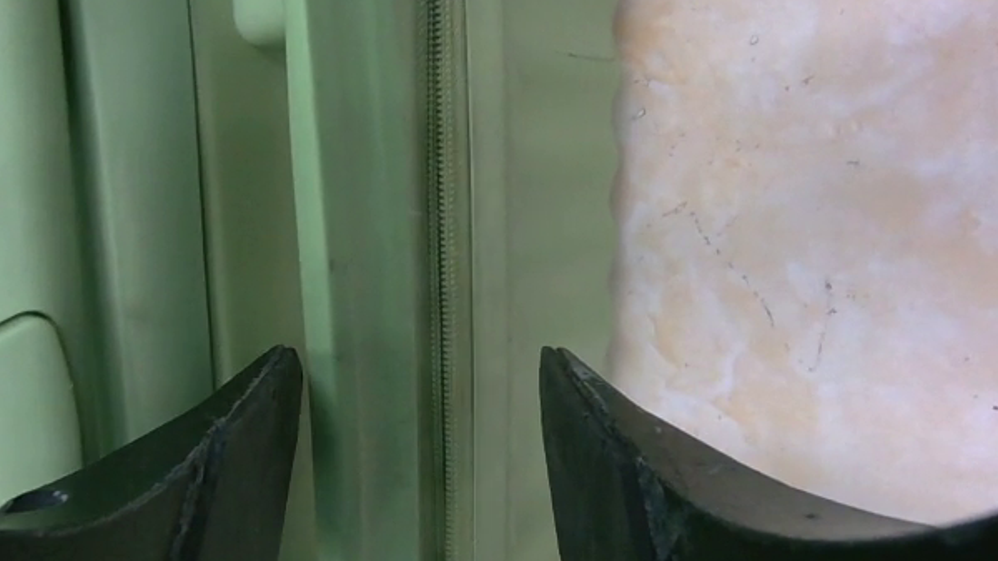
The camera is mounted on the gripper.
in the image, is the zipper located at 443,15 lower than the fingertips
no
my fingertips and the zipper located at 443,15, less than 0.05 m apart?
no
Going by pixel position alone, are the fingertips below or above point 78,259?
below
